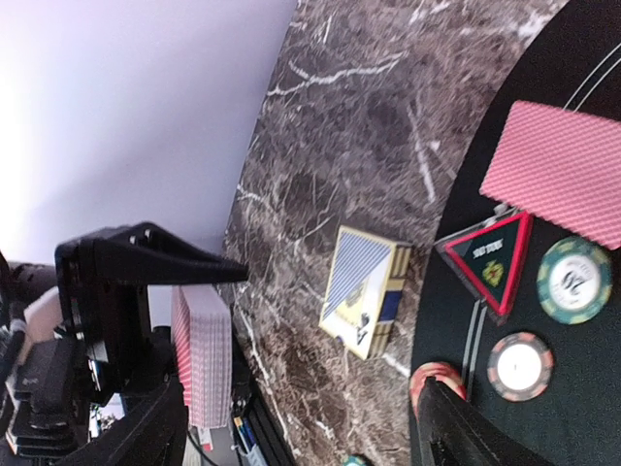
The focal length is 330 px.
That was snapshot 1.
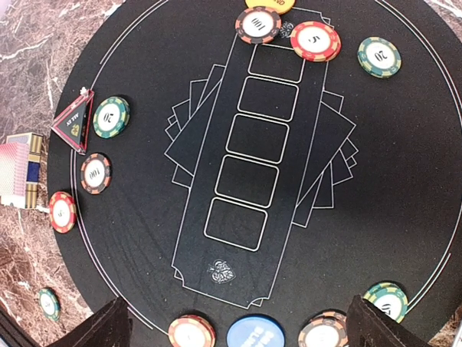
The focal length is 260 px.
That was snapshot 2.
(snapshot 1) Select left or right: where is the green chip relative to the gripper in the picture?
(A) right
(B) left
(A)
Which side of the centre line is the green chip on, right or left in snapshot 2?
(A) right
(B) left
(A)
